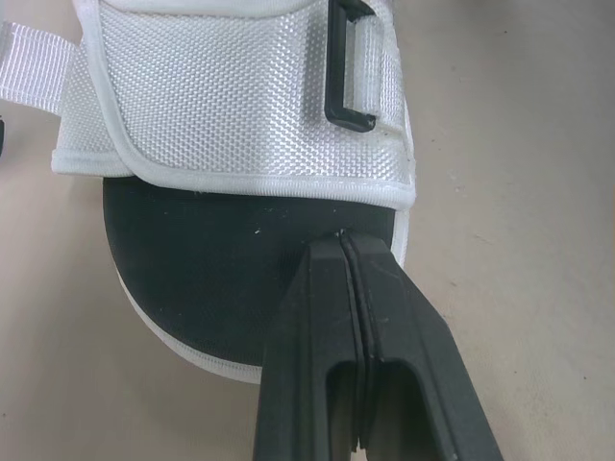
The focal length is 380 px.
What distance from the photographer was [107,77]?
108 mm

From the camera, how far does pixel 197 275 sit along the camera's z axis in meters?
0.100

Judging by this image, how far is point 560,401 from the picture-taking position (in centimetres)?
9.9

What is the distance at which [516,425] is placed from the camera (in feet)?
0.321

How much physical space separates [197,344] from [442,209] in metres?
0.089

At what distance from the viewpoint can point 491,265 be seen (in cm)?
11.8

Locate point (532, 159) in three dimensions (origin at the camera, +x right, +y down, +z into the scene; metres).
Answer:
(0.079, -0.025, 0.133)

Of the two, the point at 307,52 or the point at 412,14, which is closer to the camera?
the point at 307,52

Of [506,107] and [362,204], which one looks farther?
[506,107]

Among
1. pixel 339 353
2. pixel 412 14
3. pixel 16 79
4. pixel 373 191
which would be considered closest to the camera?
pixel 339 353

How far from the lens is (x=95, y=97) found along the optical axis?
11.1cm

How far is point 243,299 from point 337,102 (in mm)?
55

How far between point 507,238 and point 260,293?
82 mm

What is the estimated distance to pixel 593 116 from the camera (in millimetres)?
136

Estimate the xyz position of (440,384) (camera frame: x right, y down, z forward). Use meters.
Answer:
(0.019, 0.022, 0.054)

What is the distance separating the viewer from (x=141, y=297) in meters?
0.103

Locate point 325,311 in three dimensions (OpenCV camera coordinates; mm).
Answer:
(3, 13, 62)

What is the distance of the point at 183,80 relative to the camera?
4.04 inches

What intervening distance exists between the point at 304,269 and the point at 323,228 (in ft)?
0.087

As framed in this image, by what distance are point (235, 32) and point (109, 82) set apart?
40 millimetres

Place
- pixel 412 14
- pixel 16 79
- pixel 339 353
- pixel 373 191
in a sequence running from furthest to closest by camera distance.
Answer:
1. pixel 412 14
2. pixel 16 79
3. pixel 373 191
4. pixel 339 353

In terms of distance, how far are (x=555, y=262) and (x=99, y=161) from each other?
0.141m
